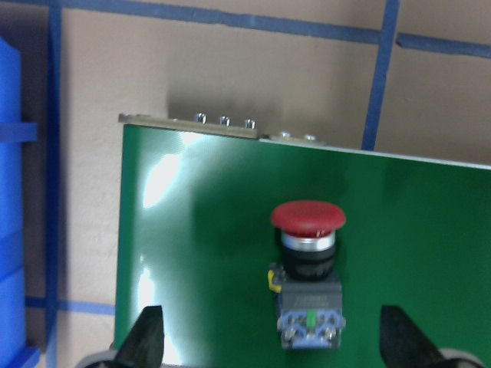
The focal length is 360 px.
Input: Please estimate the real-world length of the red button, taking its longest visible dimension. Don't use digits.
Output: Four centimetres
Input: Please work out how wide the red button is. Don't use digits.
Output: Two centimetres
